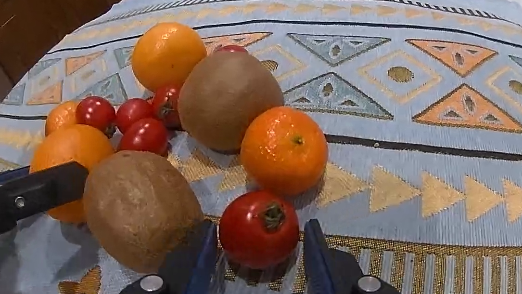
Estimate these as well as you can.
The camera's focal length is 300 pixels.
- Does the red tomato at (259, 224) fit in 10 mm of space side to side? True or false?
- False.
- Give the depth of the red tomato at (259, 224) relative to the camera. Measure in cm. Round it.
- 11 cm.
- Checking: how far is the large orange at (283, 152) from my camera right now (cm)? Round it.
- 13 cm.
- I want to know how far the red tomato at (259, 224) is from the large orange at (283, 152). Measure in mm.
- 34 mm.
